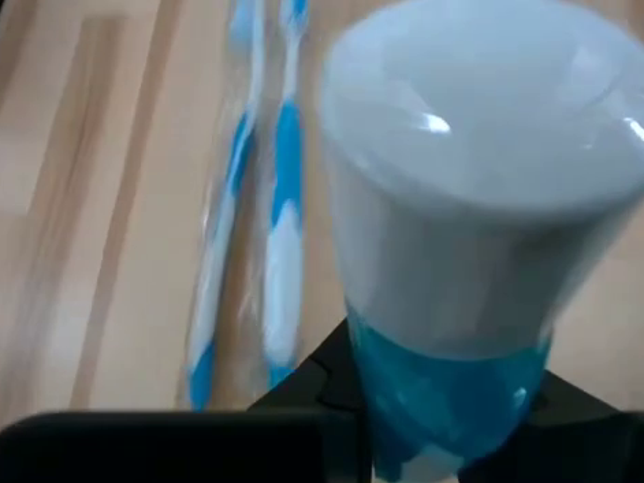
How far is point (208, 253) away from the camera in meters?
0.18

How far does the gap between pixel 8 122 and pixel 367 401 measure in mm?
248

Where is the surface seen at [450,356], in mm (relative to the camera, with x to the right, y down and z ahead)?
(18, 16, 59)

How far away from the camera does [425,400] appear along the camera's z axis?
61 millimetres

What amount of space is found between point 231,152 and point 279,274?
0.06 metres

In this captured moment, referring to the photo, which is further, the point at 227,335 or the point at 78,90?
the point at 78,90

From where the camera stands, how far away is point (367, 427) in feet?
0.24

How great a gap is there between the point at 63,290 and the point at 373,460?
167 millimetres

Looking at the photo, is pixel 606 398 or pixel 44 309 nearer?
pixel 606 398

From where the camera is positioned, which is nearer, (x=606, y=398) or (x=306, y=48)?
(x=606, y=398)

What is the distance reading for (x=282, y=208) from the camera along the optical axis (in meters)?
0.17

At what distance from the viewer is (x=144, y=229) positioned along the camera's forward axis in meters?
0.20

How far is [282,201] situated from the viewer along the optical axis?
0.570 feet

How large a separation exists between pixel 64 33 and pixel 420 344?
270mm

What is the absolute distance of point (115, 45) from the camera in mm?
236

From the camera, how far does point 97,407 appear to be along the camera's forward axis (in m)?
0.17

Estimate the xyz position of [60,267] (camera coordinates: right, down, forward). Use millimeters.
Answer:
(-111, 11, 200)
